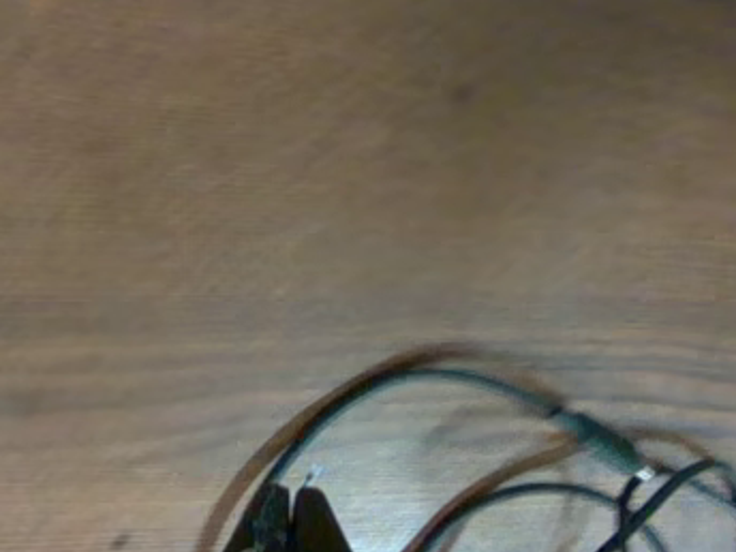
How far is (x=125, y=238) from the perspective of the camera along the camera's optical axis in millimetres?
175

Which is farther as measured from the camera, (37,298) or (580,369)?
(580,369)

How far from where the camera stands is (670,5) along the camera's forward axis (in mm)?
236

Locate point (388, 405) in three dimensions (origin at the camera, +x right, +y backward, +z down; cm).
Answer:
(0.6, -21.3, 3.9)

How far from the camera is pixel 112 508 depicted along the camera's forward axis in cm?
18.2

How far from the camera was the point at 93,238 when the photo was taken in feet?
0.563

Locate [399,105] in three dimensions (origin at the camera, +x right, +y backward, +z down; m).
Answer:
(0.008, -0.201, -0.049)

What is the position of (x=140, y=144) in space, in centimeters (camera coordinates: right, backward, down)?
(-5.9, -17.4, -3.4)

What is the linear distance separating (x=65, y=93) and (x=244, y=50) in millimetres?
47

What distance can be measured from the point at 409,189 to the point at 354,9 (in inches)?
2.07

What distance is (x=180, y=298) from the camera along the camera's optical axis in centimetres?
18.3

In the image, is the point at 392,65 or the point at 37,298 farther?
the point at 392,65

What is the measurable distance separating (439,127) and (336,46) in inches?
1.53

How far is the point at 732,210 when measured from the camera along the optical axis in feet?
0.849

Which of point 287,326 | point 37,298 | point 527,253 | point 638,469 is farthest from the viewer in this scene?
point 638,469

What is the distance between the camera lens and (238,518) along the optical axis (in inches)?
7.78

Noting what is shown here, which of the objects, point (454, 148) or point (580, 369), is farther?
point (580, 369)

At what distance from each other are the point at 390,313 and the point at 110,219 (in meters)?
0.085

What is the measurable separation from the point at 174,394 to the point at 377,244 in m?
0.071

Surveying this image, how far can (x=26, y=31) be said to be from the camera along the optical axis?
6.28 inches

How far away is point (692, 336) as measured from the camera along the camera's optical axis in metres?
0.259

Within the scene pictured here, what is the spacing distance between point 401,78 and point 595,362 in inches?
4.61

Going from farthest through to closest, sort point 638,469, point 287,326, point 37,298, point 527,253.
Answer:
point 638,469 > point 527,253 > point 287,326 > point 37,298
